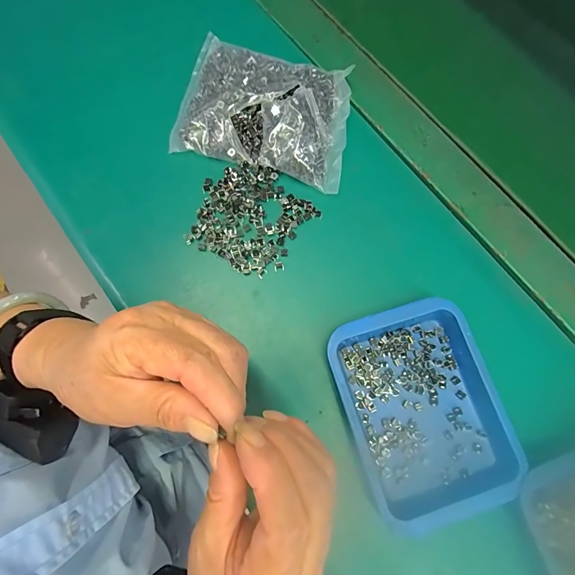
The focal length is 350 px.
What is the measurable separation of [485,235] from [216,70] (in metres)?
0.305

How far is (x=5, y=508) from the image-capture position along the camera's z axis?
0.590ft

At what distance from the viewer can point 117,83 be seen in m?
1.059

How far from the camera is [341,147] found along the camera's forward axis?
1.123 feet

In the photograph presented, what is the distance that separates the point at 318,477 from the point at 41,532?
152mm

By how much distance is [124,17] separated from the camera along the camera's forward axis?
835 mm

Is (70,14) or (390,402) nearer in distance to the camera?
(390,402)

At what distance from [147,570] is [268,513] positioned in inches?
6.26

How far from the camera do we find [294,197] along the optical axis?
1.112 feet

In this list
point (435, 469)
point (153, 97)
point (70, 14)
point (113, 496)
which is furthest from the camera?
point (153, 97)

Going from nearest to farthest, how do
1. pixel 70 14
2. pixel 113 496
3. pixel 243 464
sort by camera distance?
pixel 243 464, pixel 113 496, pixel 70 14

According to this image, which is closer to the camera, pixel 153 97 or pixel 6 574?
pixel 6 574

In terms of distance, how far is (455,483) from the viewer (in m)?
0.279

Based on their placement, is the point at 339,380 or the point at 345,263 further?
the point at 345,263

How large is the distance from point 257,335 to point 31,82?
42.33 inches

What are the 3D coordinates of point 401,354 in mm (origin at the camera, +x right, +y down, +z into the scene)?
(97, 57, 301)

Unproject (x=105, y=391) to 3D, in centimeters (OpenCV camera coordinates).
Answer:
(-8.7, 5.0, 17.0)

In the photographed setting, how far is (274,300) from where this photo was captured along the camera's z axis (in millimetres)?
317

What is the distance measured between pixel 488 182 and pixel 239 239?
0.795 ft

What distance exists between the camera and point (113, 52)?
1.015 meters

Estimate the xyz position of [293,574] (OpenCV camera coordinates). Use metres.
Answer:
(0.003, 0.117, 0.145)

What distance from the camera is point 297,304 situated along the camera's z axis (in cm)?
31.9

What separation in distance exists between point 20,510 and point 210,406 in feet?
0.410
